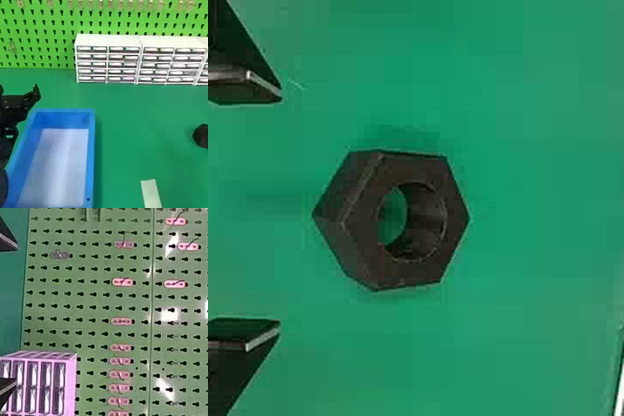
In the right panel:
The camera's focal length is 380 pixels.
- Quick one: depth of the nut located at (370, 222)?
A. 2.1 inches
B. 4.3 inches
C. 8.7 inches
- C
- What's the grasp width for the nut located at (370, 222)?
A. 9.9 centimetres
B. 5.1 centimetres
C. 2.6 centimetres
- A
